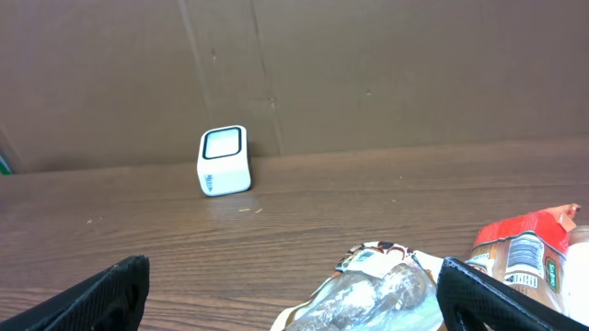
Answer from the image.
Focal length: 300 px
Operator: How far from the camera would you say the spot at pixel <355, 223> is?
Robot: 16.2 inches
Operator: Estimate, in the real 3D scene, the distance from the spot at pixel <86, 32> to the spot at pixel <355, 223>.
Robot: 26.9 inches
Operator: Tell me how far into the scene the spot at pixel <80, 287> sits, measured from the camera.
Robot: 2.8 inches
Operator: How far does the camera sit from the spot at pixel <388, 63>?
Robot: 21.8 inches
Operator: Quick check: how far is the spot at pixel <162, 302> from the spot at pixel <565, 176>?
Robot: 22.7 inches
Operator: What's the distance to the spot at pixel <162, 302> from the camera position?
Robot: 13.1 inches
